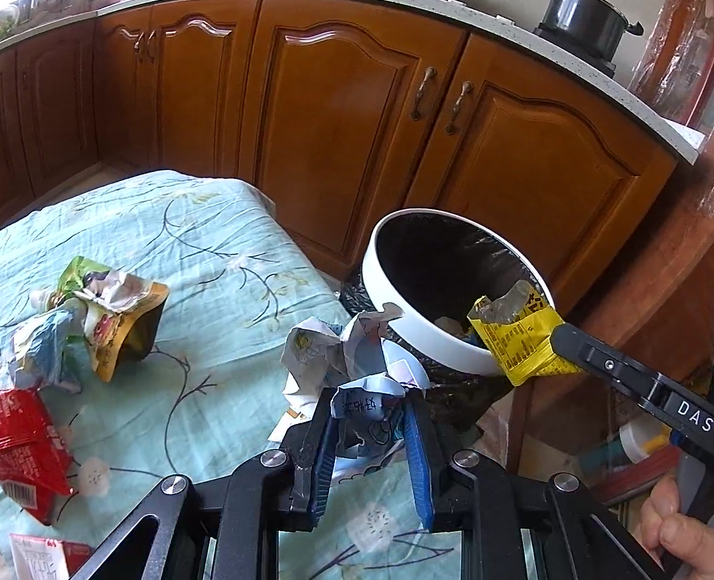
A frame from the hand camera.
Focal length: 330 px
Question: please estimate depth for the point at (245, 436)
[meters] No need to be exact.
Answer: roughly 0.18 meters

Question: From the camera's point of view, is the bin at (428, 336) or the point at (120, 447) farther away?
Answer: the bin at (428, 336)

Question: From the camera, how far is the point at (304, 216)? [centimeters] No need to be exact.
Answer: roughly 84 centimeters

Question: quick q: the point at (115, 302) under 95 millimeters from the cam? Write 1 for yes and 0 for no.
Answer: 0

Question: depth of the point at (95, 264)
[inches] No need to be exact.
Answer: roughly 8 inches

